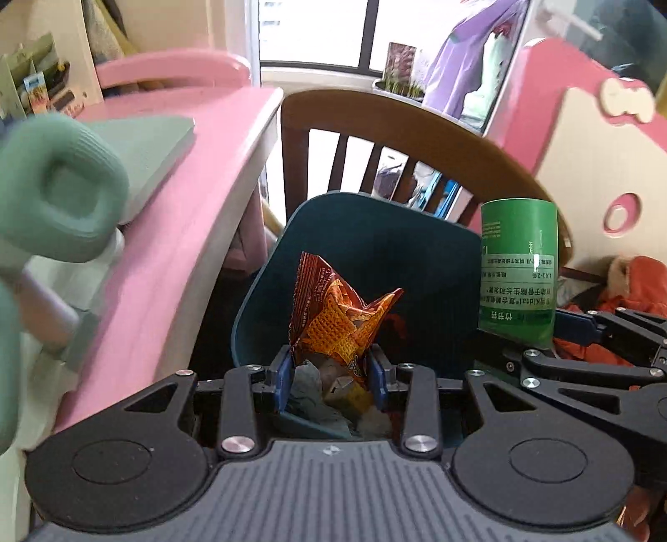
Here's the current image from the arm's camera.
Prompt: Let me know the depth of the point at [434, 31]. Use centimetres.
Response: 148.8 centimetres

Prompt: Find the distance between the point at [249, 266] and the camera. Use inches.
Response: 33.2 inches

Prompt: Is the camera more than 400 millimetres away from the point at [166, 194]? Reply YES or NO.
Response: NO

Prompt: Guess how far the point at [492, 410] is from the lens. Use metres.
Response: 0.066 metres

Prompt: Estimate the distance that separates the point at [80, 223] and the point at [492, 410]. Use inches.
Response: 7.0 inches

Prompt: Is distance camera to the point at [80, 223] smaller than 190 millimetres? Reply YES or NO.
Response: YES

